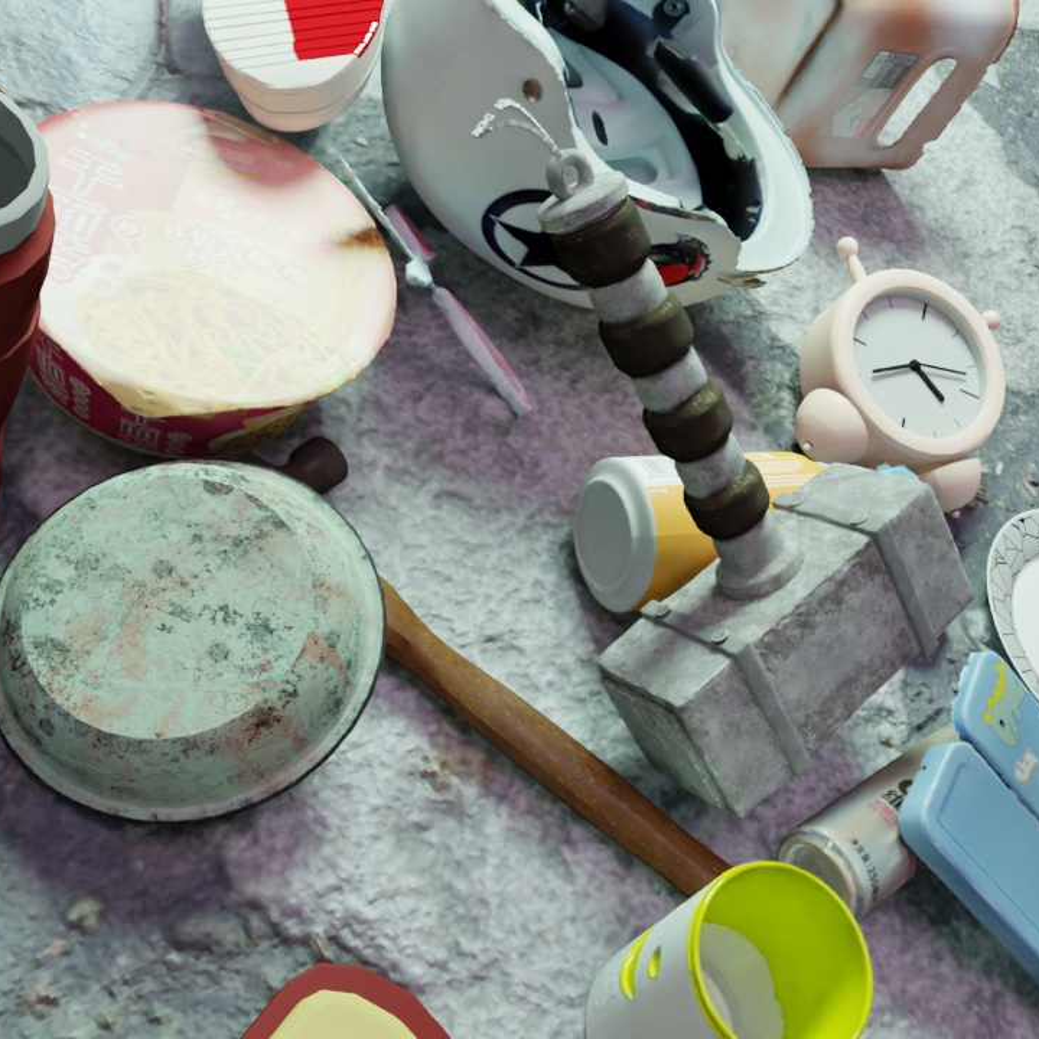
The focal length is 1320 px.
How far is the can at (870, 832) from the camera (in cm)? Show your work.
Edge pixels: (780, 861), (957, 733)
Real size parallel to the image plane ≈ 11.2 cm
Size in pixels = √((957 - 780)² + (861 - 733)²) = 218 px
Depth = focal length × real size / size in pixels = 1320 × 11.2 / 218 = 67.8 cm
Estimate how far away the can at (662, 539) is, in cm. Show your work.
Edge pixels: (606, 609), (796, 453)
Real size parallel to the image plane ≈ 13.2 cm
Size in pixels = √((796 - 606)² + (609 - 453)²) = 246 px
Depth = focal length × real size / size in pixels = 1320 × 13.2 / 246 = 70.8 cm
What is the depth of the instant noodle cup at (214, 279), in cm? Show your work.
Edge pixels: (40, 293), (397, 293)
Real size parallel to the image plane ≈ 16.8 cm
Size in pixels = 397 - 40 = 357 px
Depth = focal length × real size / size in pixels = 1320 × 16.8 / 357 = 62.1 cm
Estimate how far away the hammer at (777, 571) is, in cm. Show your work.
Edge pixels: (474, 129), (954, 622)
Real size parallel to the image plane ≈ 30.6 cm
Size in pixels = √((954 - 474)² + (622 - 129)²) = 688 px
Depth = focal length × real size / size in pixels = 1320 × 30.6 / 688 = 58.7 cm
